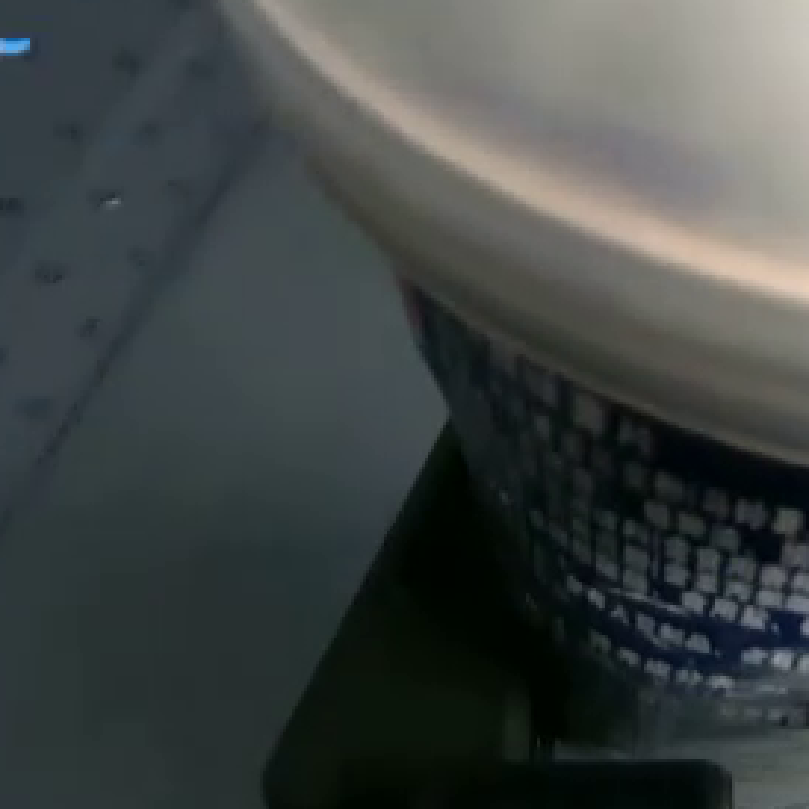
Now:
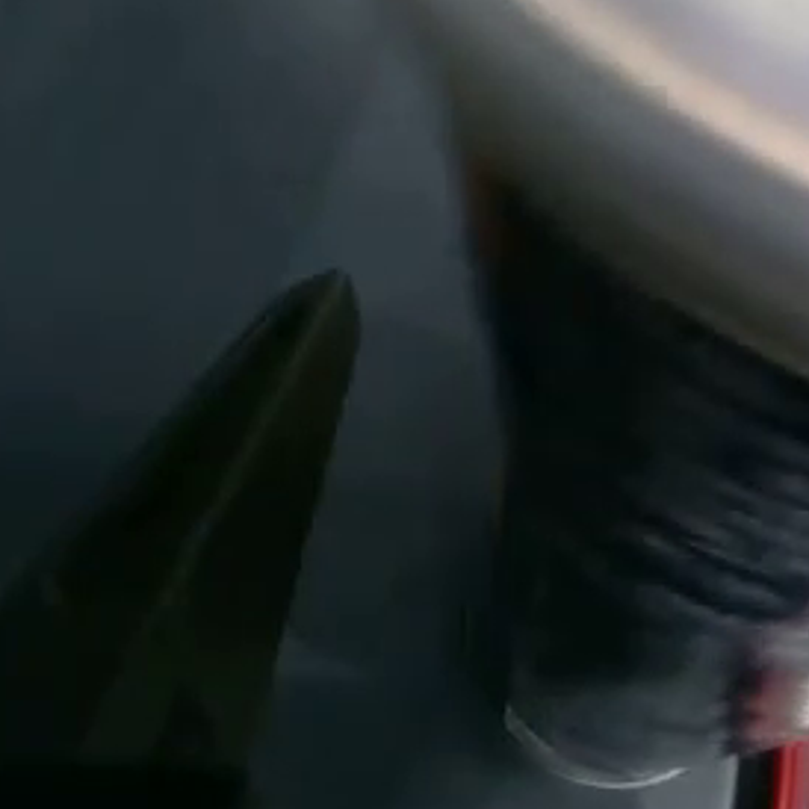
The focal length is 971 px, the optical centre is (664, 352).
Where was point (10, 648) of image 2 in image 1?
on the gripper
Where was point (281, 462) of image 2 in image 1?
on the gripper
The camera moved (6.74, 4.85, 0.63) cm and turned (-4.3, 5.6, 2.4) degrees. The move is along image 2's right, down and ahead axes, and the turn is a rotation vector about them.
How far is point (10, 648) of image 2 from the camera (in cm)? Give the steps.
In image 1: it moves with the camera, so can't triangulate
Depth ≈ 7.3 cm
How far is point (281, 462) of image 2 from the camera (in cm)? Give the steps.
In image 1: it moves with the camera, so can't triangulate
Depth ≈ 9.9 cm
